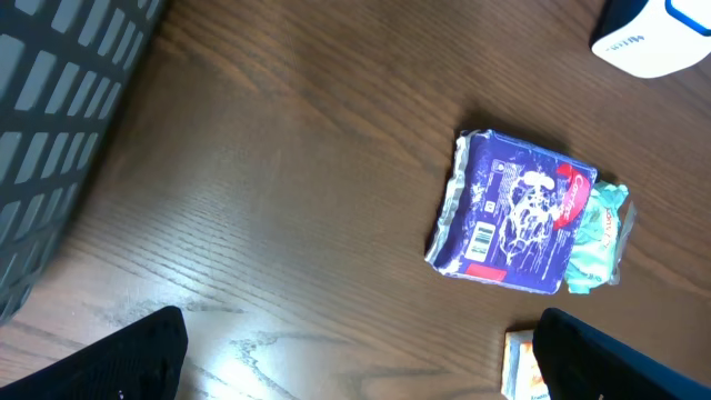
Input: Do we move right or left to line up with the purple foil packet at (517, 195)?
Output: right
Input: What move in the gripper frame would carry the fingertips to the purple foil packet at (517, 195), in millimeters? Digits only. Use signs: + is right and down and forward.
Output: (+133, +56, +203)
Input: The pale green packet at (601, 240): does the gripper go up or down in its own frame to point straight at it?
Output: down
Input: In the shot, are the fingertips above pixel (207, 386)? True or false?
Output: True
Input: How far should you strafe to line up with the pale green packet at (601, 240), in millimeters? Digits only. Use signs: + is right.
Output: +237
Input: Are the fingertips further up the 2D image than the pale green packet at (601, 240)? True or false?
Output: False
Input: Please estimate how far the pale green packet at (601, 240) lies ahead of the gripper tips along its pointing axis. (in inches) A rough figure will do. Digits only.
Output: 9
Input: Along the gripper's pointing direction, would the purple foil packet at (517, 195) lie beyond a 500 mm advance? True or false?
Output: False
